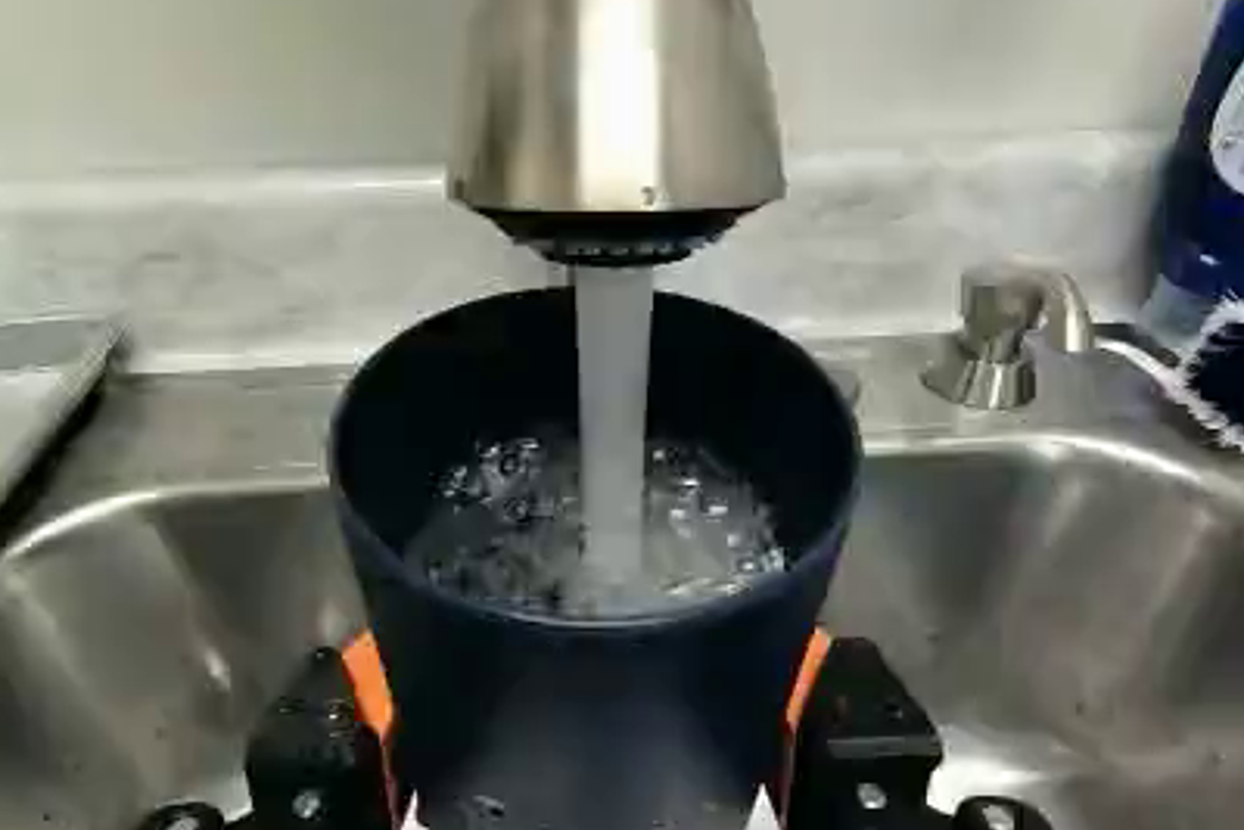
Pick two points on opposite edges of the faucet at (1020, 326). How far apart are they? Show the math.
Real size ≈ 6.9 cm
Opposite edges: (986, 409), (1044, 272)
Size in pixels = sqrt((1044 - 986)^2 + (409 - 272)^2) = 149 px
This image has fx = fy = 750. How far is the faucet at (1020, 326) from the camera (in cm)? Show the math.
Distance from the camera = focal length * real size / size in pixels = 750 * 6.9 / 149 = 34.7 cm
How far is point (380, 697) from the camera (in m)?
0.14
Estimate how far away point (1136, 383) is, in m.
0.39
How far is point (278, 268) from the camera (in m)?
0.41
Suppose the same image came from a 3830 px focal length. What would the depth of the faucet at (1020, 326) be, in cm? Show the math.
Distance from the camera = focal length * real size / size in pixels = 3830 * 6.9 / 149 = 177.4 cm
